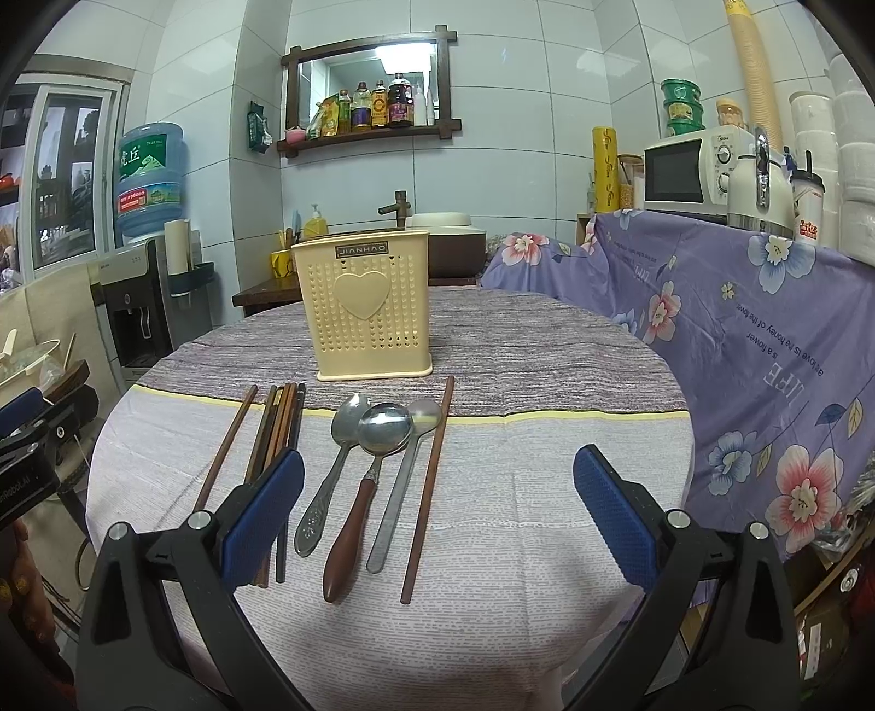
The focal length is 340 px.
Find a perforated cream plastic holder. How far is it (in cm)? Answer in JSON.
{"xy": [362, 285], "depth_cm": 32.7}
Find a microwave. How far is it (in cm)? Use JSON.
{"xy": [688, 169], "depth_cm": 63.6}
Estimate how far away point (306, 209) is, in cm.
128.5
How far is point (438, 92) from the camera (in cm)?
107.7
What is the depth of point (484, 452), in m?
0.247
